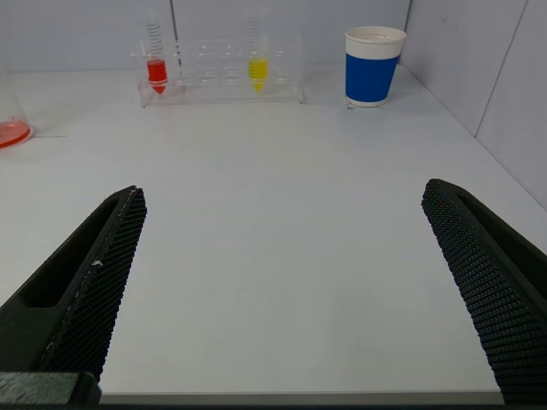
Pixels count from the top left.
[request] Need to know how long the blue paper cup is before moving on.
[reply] 112 millimeters.
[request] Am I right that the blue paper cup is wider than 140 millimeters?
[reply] Nope.
